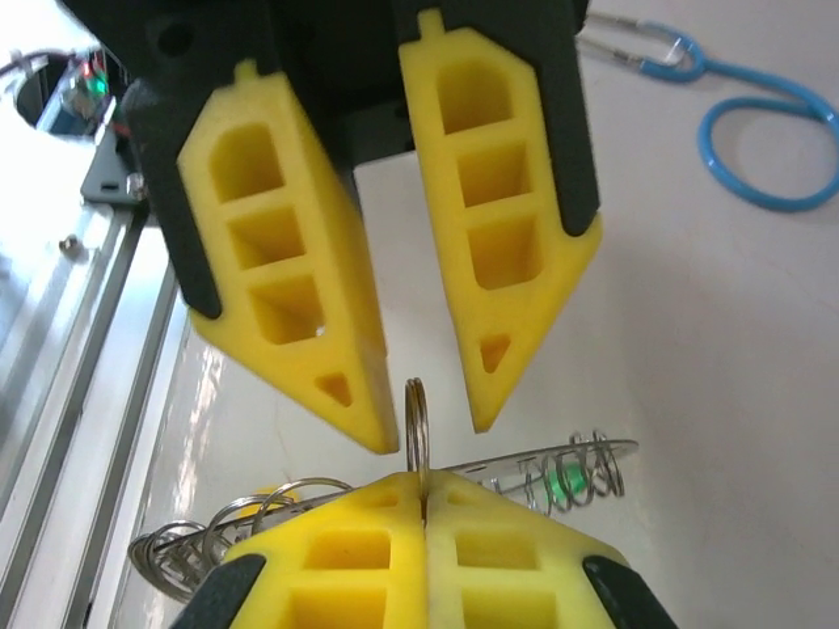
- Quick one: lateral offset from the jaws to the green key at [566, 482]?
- Estimate: 7.3cm to the right.
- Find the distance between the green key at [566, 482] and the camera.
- Estimated at 25.9cm.
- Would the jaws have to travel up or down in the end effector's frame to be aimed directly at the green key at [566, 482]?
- Go down.
